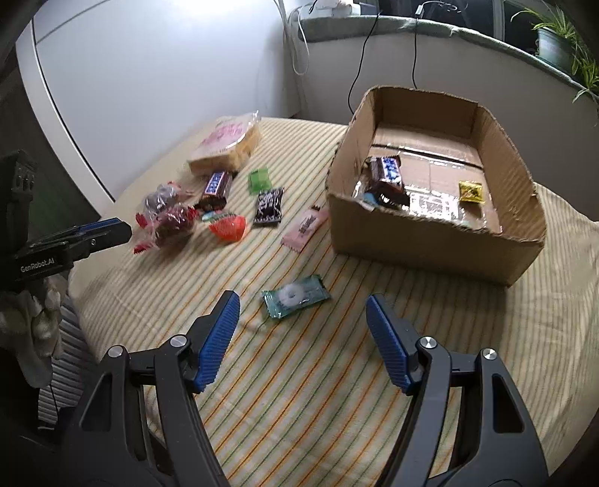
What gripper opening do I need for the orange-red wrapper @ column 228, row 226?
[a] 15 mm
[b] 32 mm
[b] 32 mm
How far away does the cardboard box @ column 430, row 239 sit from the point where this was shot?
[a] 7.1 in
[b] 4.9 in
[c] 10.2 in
[b] 4.9 in
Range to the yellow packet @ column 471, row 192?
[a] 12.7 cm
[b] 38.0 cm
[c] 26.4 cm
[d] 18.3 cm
[d] 18.3 cm
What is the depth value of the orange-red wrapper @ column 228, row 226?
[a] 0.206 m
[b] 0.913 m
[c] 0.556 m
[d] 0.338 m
[a] 0.206 m
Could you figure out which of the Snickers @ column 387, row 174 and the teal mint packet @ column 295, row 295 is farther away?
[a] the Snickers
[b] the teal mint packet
[a] the Snickers
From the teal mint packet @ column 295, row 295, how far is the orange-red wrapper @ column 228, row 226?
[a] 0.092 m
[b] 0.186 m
[a] 0.092 m
